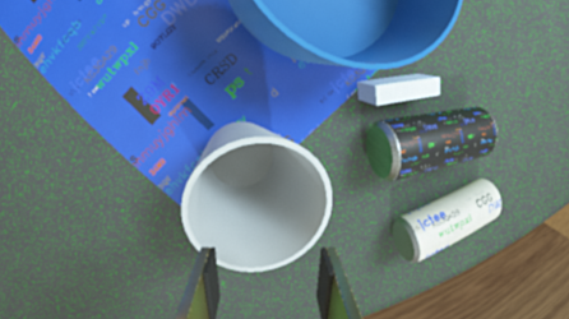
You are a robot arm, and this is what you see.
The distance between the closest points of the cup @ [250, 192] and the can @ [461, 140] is 7.7 centimetres.
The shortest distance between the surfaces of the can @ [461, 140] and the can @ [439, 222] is 4.1 centimetres.
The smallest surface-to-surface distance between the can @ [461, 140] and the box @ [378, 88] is 1.6 centimetres.
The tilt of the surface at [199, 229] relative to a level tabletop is 82 deg.
